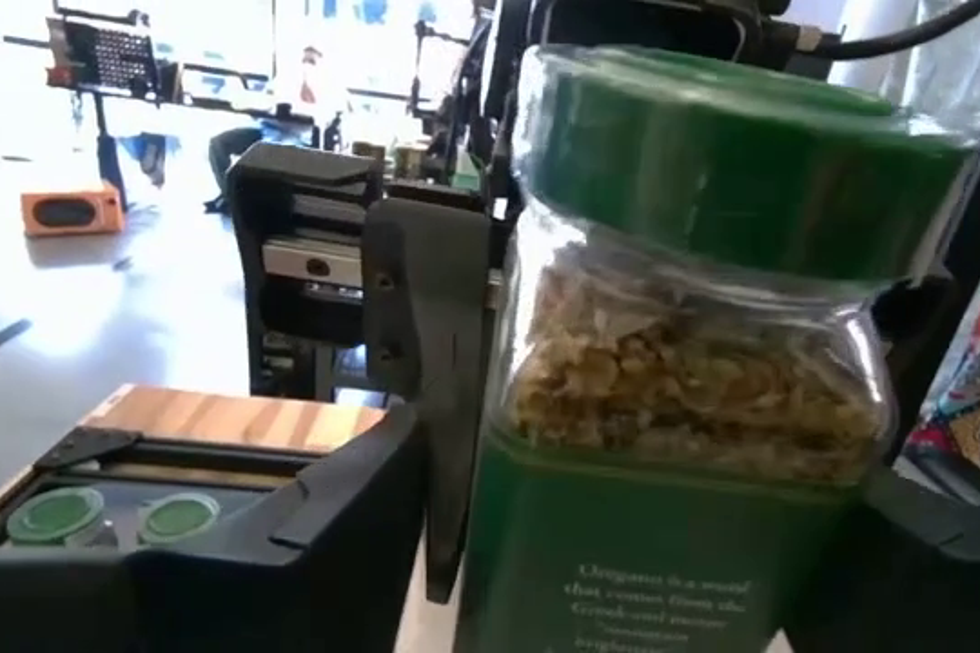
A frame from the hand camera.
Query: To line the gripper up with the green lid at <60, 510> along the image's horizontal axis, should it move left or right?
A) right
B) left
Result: B
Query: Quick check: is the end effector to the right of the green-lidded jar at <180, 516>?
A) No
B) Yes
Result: B
